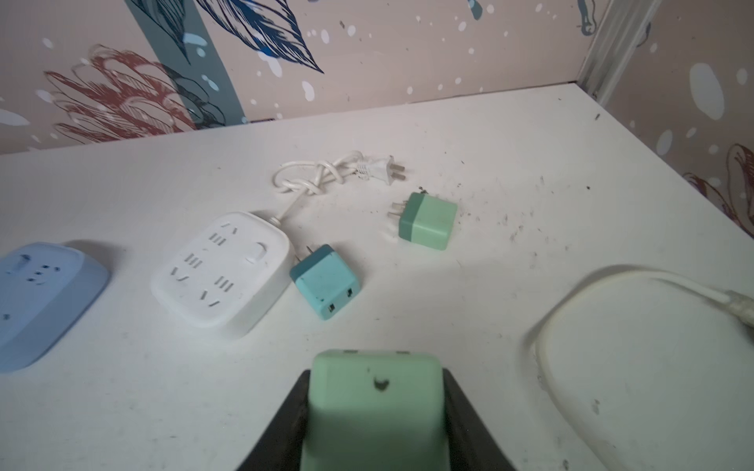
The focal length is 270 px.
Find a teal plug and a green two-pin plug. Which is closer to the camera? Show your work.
Teal plug: pixel (323, 277), depth ≈ 21.0 cm
Green two-pin plug: pixel (428, 216), depth ≈ 23.8 cm
Comparison: 21.0 < 23.8
Closer: teal plug
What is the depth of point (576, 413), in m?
0.167
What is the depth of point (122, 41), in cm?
36.3
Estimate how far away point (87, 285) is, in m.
0.239
